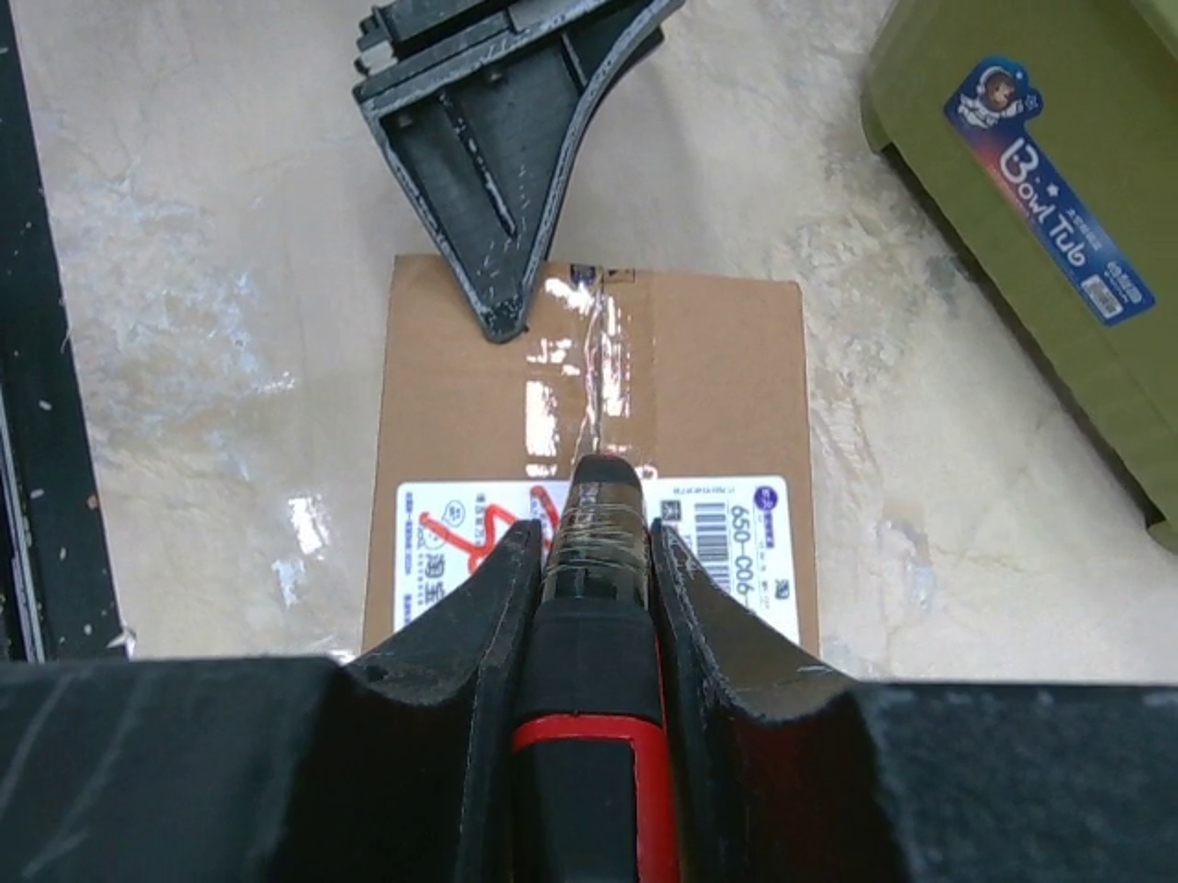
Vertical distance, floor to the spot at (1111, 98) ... 13 cm
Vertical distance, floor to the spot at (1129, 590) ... 0 cm
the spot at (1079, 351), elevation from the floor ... 4 cm
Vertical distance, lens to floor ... 33 cm
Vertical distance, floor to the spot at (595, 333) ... 10 cm
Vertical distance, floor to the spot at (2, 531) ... 0 cm
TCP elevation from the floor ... 18 cm
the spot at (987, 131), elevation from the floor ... 8 cm
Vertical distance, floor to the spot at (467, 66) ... 15 cm
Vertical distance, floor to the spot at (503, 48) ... 15 cm
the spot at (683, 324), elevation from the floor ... 10 cm
